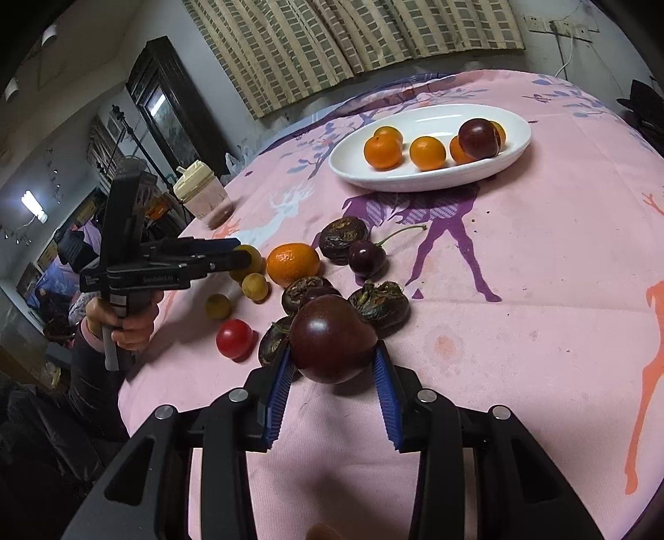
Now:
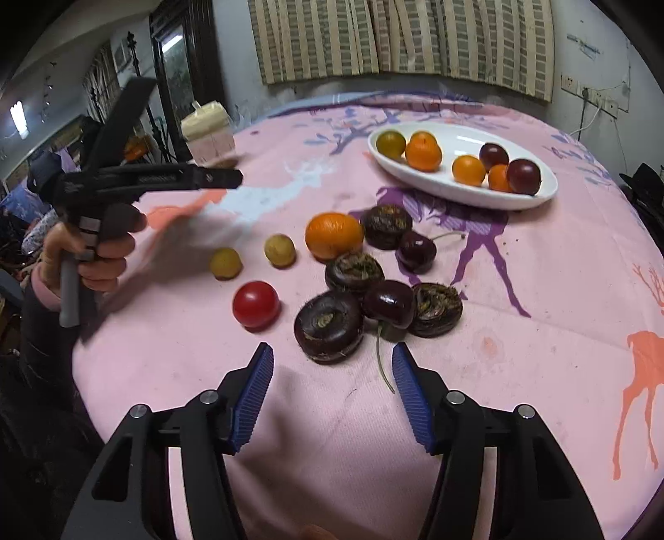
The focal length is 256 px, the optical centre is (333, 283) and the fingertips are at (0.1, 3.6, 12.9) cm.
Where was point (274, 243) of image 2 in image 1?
[246, 283]
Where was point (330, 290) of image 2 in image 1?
[285, 316]
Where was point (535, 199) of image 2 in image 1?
[500, 159]
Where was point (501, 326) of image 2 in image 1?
[461, 319]
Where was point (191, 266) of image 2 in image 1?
[194, 315]
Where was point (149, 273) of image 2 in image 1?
[169, 323]
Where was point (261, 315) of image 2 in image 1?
[239, 347]
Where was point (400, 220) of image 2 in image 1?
[349, 232]
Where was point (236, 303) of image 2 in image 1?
[218, 341]
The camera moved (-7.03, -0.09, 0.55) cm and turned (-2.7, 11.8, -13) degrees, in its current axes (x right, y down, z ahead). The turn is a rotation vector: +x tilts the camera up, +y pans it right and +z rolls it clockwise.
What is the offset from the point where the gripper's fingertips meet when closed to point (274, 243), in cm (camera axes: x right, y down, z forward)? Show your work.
In image 1: (246, 283)
Lens distortion: small
Without the rotation = (246, 283) rotated by (2.7, -11.8, 13) degrees = (186, 242)
Disparity in x = 186 − 274 = -88 px
Pixels from centre = 186 − 333 = -147 px
Depth = (focal length × move right − pixels from centre × move ahead) / disparity = (256 × (-7.03) − (-147) × 0.55) / (-88) = (-1799.68 − (-80.85)) / (-88) = -1718.83 / (-88) = 19.5 cm
Right of the camera = (x − centre x) × depth / focal length = (274 − 333) × 19.5 / 256 = -4.5 cm
Down from the camera = (y − centre y) × depth / focal length = (243 − 283) × 19.5 / 256 = -3.0 cm
Offset = (right, down, depth) − fingertips = (-4.5, -3.0, 19.5) − (0.1, 3.6, 12.9) = (-4.6, -6.6, 6.6) cm
If I closed now, would that point be between the fingertips? no
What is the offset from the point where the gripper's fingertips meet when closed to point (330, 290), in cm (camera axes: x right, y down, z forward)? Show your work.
In image 1: (285, 316)
Lens distortion: small
Without the rotation = (285, 316) rotated by (2.7, -11.8, 13) degrees = (223, 287)
Disparity in x = 223 − 330 = -107 px
Pixels from centre = 223 − 333 = -110 px
Depth = (focal length × move right − pixels from centre × move ahead) / disparity = (256 × (-7.03) − (-110) × 0.55) / (-107) = (-1799.68 − (-60.5)) / (-107) = -1739.18 / (-107) = 16.3 cm
Right of the camera = (x − centre x) × depth / focal length = (330 − 333) × 16.3 / 256 = -0.2 cm
Down from the camera = (y − centre y) × depth / focal length = (290 − 283) × 16.3 / 256 = 0.4 cm
Offset = (right, down, depth) − fingertips = (-0.2, 0.4, 16.3) − (0.1, 3.6, 12.9) = (-0.3, -3.2, 3.4) cm
If I closed now, would that point be between the fingertips? no
